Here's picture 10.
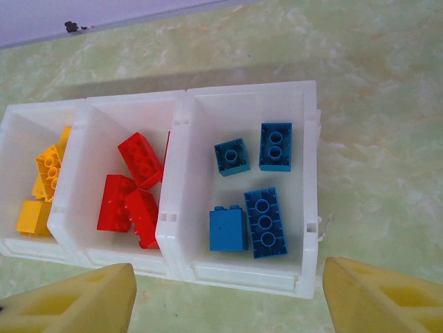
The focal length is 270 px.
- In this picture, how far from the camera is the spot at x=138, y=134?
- 32.8 cm
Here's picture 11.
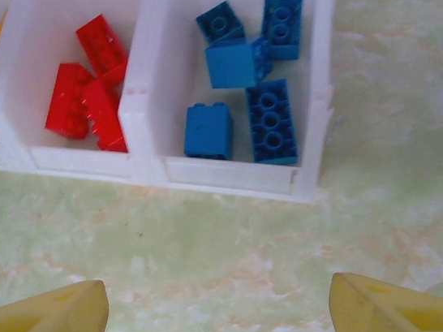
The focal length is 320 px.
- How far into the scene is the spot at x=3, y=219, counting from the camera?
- 30.0 cm
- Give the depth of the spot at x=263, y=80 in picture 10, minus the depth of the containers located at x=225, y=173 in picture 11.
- 11.1 cm
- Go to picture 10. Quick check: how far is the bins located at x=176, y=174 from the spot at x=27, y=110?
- 22.3 cm
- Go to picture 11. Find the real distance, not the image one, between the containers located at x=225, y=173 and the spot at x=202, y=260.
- 7.9 cm
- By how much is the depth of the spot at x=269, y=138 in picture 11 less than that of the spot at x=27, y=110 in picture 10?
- 8.0 cm
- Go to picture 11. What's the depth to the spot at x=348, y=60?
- 26.6 cm
